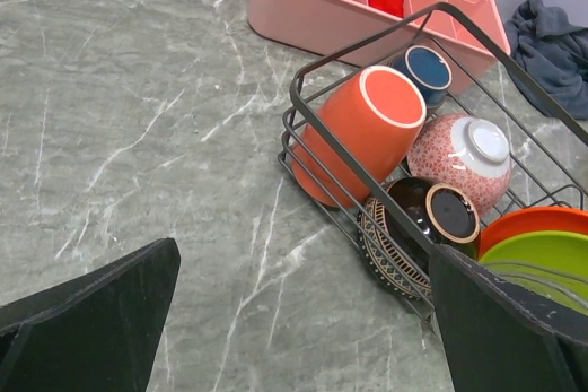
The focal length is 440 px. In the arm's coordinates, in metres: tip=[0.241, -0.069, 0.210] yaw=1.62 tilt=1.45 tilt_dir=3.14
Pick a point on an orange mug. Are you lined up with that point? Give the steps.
Orange mug: pixel (375, 114)
Where the gripper would land if lowered straight down: (194, 363)
Gap right in the picture ≈ 0.077 m
Gap up in the picture ≈ 0.149 m
Picture right, in the arm's axes = (cos(yaw), sin(yaw)) = (cos(1.62), sin(1.62)) = (-0.049, 0.999)
Picture up, in the arm's axes = (-sin(yaw), cos(yaw)) = (-0.999, -0.049)
Move = gap right × picture right + gap up × picture up = 0.077 × (-0.049, 0.999) + 0.149 × (-0.999, -0.049) = (-0.153, 0.070) m
Target = tip + move = (0.241, -0.069) + (-0.153, 0.070) = (0.088, 0.001) m
Distance to move = √((-0.153)² + 0.070²) = 0.168 m
Lined up (within 0.02 m)? 0.168 ≥ 0.02, so no
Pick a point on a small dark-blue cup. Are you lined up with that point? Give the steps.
Small dark-blue cup: pixel (420, 63)
Where the gripper would land if lowered straight down: (194, 363)
Gap right in the picture ≈ 0.141 m
Gap up in the picture ≈ 0.251 m
Picture right, in the arm's axes = (cos(yaw), sin(yaw)) = (cos(1.62), sin(1.62)) = (-0.049, 0.999)
Picture up, in the arm's axes = (-sin(yaw), cos(yaw)) = (-0.999, -0.049)
Move = gap right × picture right + gap up × picture up = 0.141 × (-0.049, 0.999) + 0.251 × (-0.999, -0.049) = (-0.258, 0.129) m
Target = tip + move = (0.241, -0.069) + (-0.258, 0.129) = (-0.017, 0.060) m
Distance to move = √((-0.258)² + 0.129²) = 0.288 m
Lined up (within 0.02 m)? 0.288 ≥ 0.02, so no
